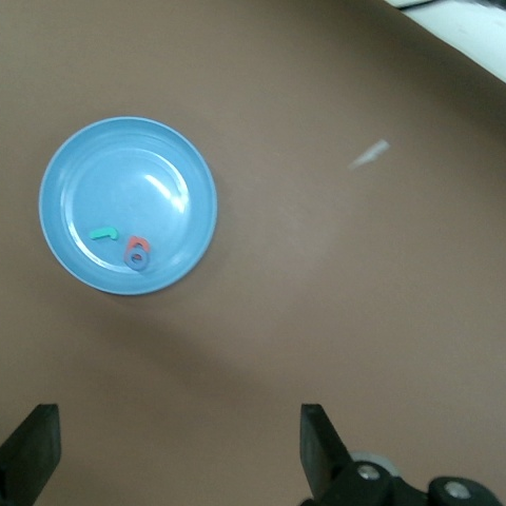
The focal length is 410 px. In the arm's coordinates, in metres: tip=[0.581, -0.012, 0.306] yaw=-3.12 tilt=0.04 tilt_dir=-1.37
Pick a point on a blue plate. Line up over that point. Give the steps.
Blue plate: at (72, 170)
Spot straight below the gripper: (200, 296)
Gap right in the picture: about -0.146 m
Gap up in the picture: about 0.150 m
Picture right, in the arm's axes = (cos(yaw), sin(yaw)) = (cos(-3.12), sin(-3.12)) = (-1.000, -0.022)
Picture up, in the arm's axes = (-sin(yaw), cos(yaw)) = (0.022, -1.000)
Move = gap right * picture right + gap up * picture up = -0.146 * (-1.000, -0.022) + 0.150 * (0.022, -1.000) = (0.149, -0.147) m
Target = tip + move = (0.581, -0.012) + (0.149, -0.147) = (0.730, -0.159) m
Length of the move = sqrt(0.149^2 + (-0.147)^2) = 0.209 m
Lined up already (within 0.02 m)? 0.209 >= 0.02, so no
